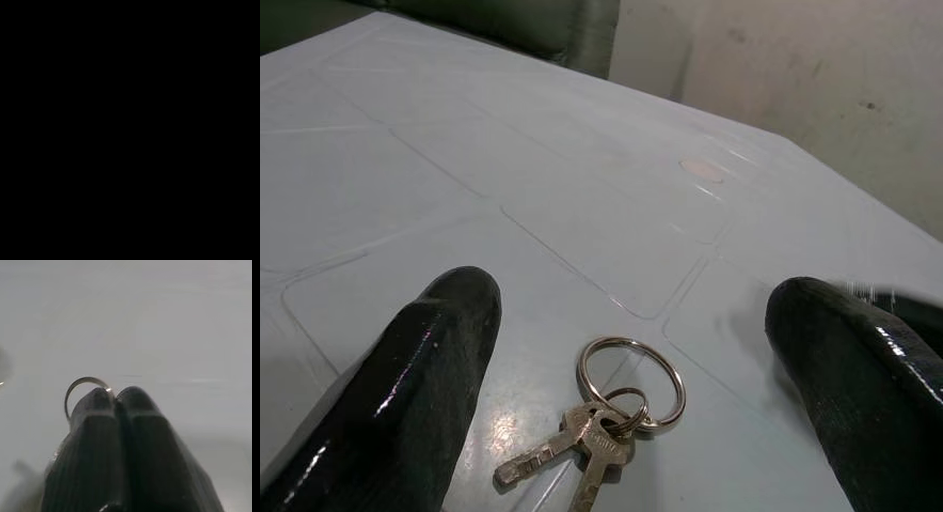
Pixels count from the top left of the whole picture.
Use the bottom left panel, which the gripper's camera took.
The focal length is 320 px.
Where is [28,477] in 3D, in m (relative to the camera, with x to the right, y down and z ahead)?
(-0.037, 0.035, 0.115)

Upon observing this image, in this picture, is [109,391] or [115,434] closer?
[115,434]

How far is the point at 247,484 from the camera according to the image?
133mm

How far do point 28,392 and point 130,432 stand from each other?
8.6 cm

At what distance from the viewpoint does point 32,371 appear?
0.155m

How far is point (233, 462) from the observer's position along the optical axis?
0.456ft

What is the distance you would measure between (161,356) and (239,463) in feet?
0.237

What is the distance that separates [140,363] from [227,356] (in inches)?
2.25

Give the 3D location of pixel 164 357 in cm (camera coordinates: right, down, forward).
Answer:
(2.1, -1.7, 18.3)

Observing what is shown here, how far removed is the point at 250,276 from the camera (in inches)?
11.66

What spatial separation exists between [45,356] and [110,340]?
41mm

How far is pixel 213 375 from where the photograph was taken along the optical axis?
18.0cm

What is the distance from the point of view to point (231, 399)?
0.169 metres

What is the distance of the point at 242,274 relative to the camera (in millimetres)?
296

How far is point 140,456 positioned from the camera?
0.066 metres

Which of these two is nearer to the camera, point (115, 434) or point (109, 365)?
point (115, 434)

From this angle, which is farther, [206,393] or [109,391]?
[206,393]

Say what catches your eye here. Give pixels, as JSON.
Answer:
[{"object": "small ring", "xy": [85, 391]}]
